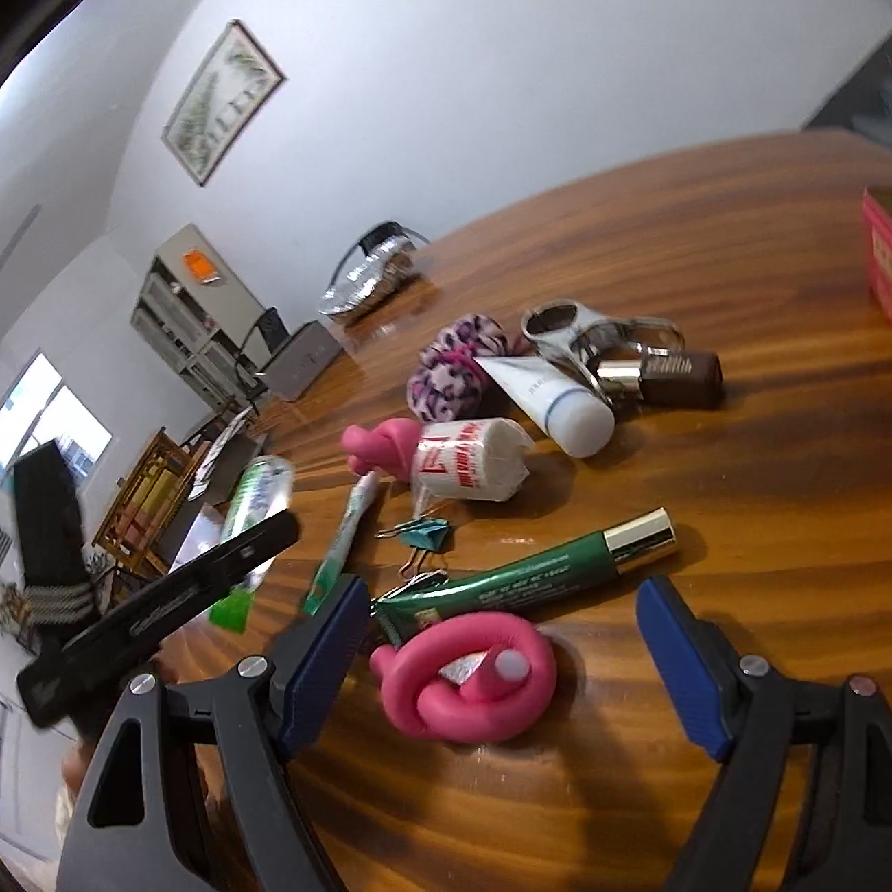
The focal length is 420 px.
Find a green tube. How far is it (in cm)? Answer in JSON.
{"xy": [593, 558], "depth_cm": 13.7}
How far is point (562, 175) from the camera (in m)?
1.497
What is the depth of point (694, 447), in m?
0.164
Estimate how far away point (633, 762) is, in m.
0.101
